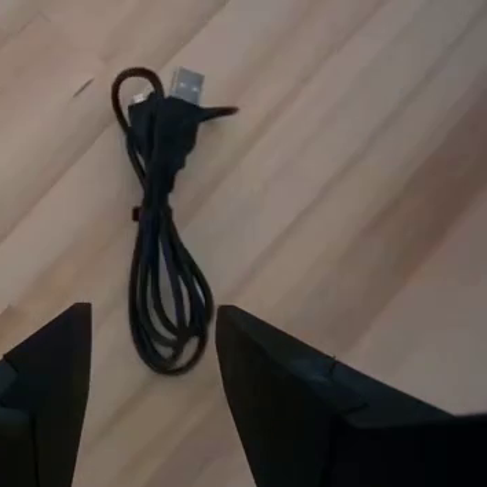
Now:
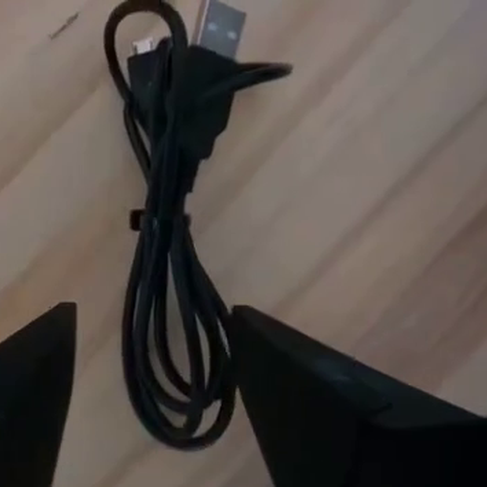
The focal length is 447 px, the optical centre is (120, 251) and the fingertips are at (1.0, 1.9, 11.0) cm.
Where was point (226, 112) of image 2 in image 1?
[193, 136]
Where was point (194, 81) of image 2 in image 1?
[171, 119]
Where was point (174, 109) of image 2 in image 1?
[158, 137]
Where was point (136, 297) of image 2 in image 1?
[138, 272]
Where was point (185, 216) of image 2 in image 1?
[168, 208]
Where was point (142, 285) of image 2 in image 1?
[141, 262]
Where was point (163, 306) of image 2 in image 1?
[156, 275]
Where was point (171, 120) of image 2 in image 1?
[156, 144]
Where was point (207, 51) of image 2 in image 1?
[178, 99]
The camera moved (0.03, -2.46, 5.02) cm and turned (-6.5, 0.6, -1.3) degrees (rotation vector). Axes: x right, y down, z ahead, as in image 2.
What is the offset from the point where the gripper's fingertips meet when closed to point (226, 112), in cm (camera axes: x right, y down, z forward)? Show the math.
Same point in image 1: (193, 136)
Lens distortion: small
Corrected for the turn = (193, 136) rotated by (6.5, -0.6, 1.3) degrees = (194, 82)
Disparity in x = 194 - 226 = -32 px
Pixels from centre = 194 - 120 = 74 px
Depth = (focal length * move right - pixels from centre * move ahead) / disparity = (447 * 0.03 - 74 * 5.02) / (-32) = (13.41 - 371.48) / (-32) = -358.07 / (-32) = 11.2 cm
Right of the camera = (x - centre x) * depth / focal length = (226 - 120) * 11.2 / 447 = 2.7 cm
Down from the camera = (y - centre y) * depth / focal length = (112 - 251) * 11.2 / 447 = -3.5 cm
From the fingertips = (right, down, depth) - fingertips = (2.7, -3.5, 11.2) - (1.0, 1.9, 11.0) = (1.7, -5.4, 0.2) cm
Would the fingertips close on that exact spot? no
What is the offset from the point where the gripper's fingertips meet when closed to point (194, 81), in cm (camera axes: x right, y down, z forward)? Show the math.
Same point in image 1: (171, 119)
Lens distortion: small
Corrected for the turn = (171, 119) rotated by (6.5, -0.6, 1.3) degrees = (172, 63)
Disparity in x = 172 - 194 = -22 px
Pixels from centre = 172 - 120 = 52 px
Depth = (focal length * move right - pixels from centre * move ahead) / disparity = (447 * 0.03 - 52 * 5.02) / (-22) = (13.41 - 261.04) / (-22) = -247.63 / (-22) = 11.3 cm
Right of the camera = (x - centre x) * depth / focal length = (194 - 120) * 11.3 / 447 = 1.9 cm
Down from the camera = (y - centre y) * depth / focal length = (81 - 251) * 11.3 / 447 = -4.3 cm
From the fingertips = (right, down, depth) - fingertips = (1.9, -4.3, 11.3) - (1.0, 1.9, 11.0) = (0.9, -6.2, 0.3) cm
Would the fingertips close on that exact spot? no
